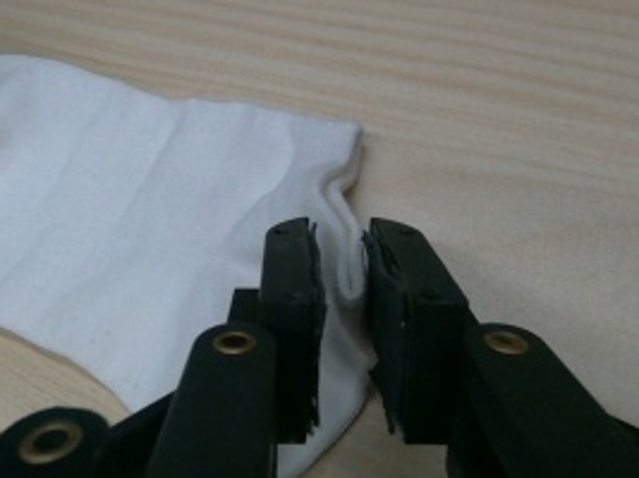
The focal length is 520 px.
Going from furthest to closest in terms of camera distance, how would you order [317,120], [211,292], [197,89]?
[197,89], [317,120], [211,292]

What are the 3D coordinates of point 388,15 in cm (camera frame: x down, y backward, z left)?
(-7.0, -16.1, -2.1)

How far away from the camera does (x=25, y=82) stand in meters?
0.166

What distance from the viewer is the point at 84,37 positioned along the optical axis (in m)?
0.182

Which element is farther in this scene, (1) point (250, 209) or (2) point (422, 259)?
(1) point (250, 209)

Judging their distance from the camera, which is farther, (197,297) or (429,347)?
(197,297)

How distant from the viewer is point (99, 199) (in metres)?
0.143

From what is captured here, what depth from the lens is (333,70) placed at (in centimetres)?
15.6

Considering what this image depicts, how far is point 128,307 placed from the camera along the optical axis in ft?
0.390

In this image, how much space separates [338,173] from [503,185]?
0.138 ft

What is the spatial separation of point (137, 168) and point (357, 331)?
0.276 feet

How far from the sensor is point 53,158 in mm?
156

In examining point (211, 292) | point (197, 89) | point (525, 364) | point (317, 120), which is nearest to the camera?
point (525, 364)

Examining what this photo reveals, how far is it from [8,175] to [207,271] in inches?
3.32

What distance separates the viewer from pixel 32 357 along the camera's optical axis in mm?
132

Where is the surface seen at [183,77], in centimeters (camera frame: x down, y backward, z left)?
(-5.2, -16.5, 4.4)

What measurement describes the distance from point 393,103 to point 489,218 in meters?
0.043

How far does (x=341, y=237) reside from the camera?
4.23 inches

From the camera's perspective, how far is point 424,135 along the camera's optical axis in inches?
5.54

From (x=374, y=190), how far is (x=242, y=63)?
6.5 centimetres

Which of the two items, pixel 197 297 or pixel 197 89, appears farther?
pixel 197 89

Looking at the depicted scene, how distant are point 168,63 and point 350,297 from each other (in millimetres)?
113

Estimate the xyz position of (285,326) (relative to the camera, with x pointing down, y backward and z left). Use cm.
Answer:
(1.2, -7.4, 0.5)
